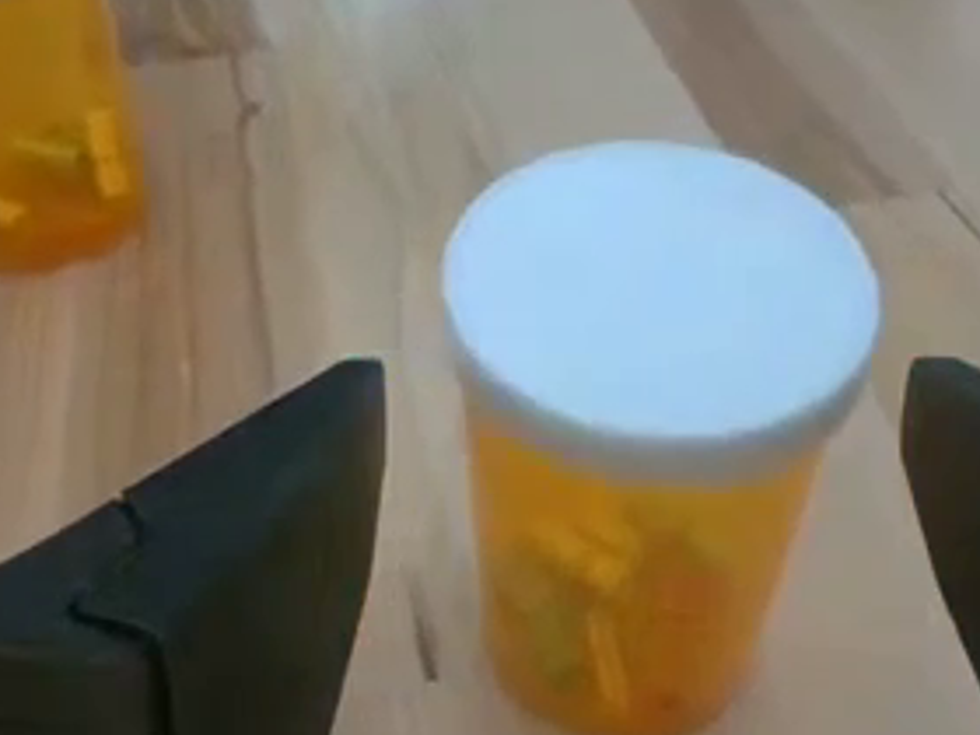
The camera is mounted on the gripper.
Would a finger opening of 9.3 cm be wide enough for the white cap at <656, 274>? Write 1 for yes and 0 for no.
1

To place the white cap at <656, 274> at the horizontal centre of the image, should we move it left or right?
left

